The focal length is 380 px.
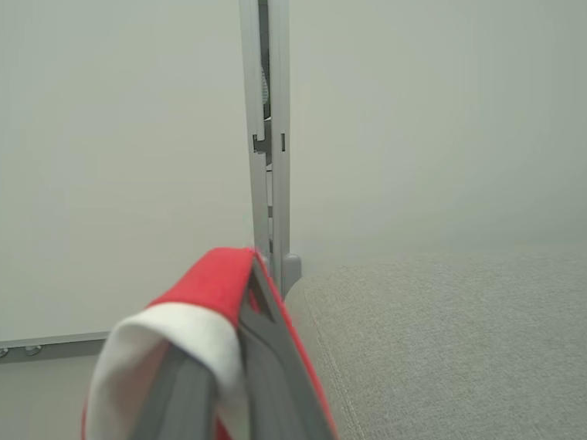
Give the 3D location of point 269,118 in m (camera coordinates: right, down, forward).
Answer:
(-0.047, -0.197, 0.748)

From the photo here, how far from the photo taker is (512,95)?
0.827 metres

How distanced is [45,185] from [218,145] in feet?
1.179

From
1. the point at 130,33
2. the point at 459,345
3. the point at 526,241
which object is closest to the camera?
the point at 459,345

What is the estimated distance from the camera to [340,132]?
78.2cm

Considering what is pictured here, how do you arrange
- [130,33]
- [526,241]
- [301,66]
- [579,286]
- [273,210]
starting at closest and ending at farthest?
1. [579,286]
2. [130,33]
3. [301,66]
4. [273,210]
5. [526,241]

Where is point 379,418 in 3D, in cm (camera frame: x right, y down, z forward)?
(7.0, 16.4, 32.4)

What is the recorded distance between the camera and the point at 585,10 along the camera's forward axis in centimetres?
79.6

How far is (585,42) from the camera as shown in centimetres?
81.7

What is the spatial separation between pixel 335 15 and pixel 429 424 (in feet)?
2.165

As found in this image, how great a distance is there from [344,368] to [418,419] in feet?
0.281

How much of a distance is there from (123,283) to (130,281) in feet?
0.050

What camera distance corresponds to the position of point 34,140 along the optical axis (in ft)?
2.133

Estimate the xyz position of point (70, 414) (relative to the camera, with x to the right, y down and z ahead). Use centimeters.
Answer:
(-44.6, 39.8, 67.8)

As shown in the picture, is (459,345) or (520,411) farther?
(459,345)

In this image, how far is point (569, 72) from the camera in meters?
0.832

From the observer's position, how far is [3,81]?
1.984 feet

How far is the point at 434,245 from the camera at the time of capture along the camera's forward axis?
2.985 ft

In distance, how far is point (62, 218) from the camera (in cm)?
70.9

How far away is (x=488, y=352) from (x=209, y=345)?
36.6 centimetres

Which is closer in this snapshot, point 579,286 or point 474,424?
point 474,424

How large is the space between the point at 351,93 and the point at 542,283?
456 mm

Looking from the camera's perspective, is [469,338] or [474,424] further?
[469,338]
